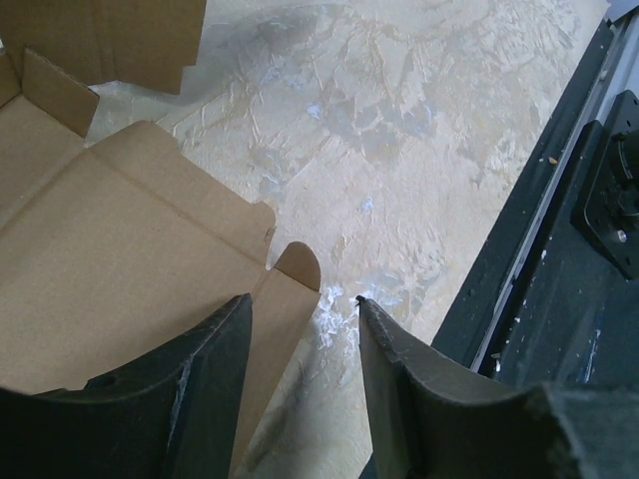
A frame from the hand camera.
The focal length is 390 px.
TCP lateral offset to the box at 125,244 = left by 6.3 centimetres
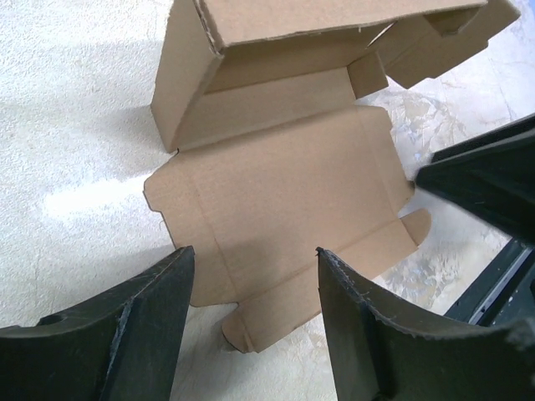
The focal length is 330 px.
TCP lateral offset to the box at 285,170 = right by 1.6 centimetres
